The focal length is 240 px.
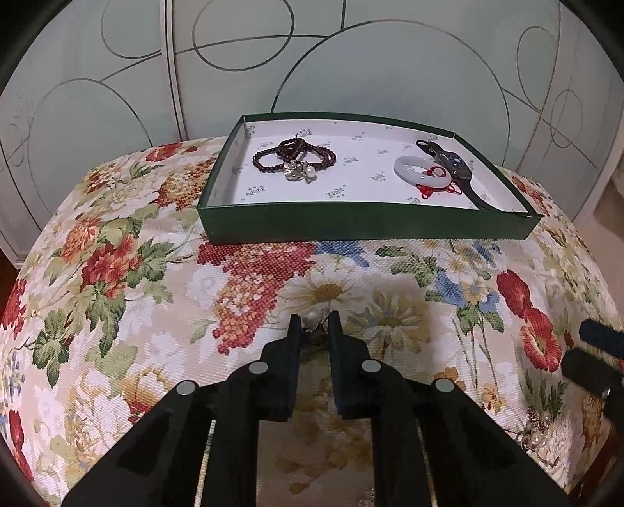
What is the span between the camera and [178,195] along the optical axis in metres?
0.201

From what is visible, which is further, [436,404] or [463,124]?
[463,124]

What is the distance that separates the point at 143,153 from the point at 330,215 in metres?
0.340

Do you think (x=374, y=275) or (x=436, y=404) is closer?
(x=436, y=404)

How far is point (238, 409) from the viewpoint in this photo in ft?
0.190

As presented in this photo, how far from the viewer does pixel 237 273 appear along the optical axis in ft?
0.486

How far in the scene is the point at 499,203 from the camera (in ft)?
0.761

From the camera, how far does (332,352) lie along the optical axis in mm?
90

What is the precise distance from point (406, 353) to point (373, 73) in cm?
36.6

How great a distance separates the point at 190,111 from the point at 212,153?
5.10 inches

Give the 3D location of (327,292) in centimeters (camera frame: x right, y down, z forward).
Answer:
(0.8, 1.9, 14.4)

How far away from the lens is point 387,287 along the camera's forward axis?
0.149m

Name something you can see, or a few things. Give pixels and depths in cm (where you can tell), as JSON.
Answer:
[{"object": "green tray", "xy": [366, 226], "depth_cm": 16.1}, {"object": "black smartwatch", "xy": [454, 166], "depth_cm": 23.9}, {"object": "white jade bangle", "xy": [417, 173]}]

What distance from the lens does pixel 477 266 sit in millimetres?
165

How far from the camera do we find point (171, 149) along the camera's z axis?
277 mm

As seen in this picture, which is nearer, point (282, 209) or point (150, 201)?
point (282, 209)

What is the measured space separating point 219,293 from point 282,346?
6.5cm

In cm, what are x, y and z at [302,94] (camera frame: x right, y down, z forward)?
(-1.8, -25.1, 29.5)
